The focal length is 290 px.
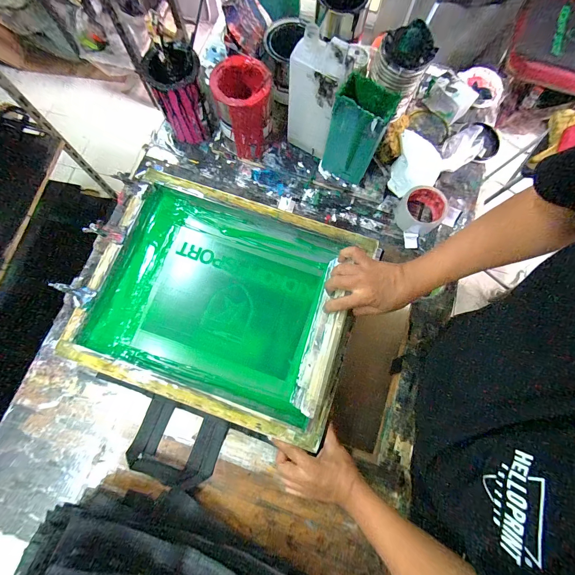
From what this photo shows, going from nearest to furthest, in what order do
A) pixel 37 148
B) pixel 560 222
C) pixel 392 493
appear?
pixel 560 222, pixel 392 493, pixel 37 148

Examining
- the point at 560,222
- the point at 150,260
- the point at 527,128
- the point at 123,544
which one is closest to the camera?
the point at 560,222

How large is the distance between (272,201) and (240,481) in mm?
559

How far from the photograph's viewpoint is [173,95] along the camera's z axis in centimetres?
57.3

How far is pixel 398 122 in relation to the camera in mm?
612

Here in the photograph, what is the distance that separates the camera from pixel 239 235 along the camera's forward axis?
60.8 centimetres

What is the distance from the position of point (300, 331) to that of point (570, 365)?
0.421m

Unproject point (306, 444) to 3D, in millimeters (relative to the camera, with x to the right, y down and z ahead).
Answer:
(32, 262, 476)

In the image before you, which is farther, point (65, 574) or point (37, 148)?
point (37, 148)

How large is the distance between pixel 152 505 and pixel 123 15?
1936 mm

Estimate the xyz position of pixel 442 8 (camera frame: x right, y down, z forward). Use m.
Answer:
(0.725, -1.305, 1.335)

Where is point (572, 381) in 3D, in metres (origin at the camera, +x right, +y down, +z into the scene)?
(0.424, 0.139, 0.424)

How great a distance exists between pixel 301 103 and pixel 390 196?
0.264 meters

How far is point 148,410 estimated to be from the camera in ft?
1.757

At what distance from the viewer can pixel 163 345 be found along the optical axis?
558 millimetres

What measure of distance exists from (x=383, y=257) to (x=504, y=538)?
1.598ft

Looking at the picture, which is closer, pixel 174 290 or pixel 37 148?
pixel 174 290

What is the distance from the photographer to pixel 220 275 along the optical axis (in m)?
0.587

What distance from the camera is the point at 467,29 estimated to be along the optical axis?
143.0cm

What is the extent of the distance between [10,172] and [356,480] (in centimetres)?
143.6

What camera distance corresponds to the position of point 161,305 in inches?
22.69

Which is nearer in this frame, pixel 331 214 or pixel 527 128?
pixel 331 214

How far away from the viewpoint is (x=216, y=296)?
57.8 cm
